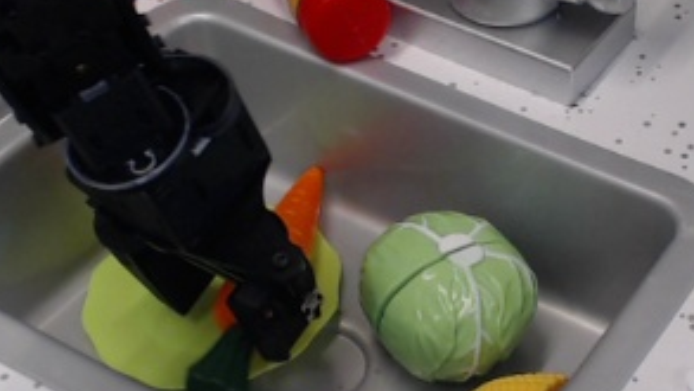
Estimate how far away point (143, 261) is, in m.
0.528
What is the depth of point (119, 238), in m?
0.512
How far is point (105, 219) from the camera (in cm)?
51.3
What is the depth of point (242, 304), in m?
0.488
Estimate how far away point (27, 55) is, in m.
0.398
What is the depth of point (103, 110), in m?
0.428
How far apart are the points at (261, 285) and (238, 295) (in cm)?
1.0
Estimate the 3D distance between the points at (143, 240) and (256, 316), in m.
0.064
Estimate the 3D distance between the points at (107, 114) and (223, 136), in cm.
5.1
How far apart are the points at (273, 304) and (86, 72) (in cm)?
10.6
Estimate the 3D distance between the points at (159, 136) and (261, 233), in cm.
5.2
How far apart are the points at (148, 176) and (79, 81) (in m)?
0.037
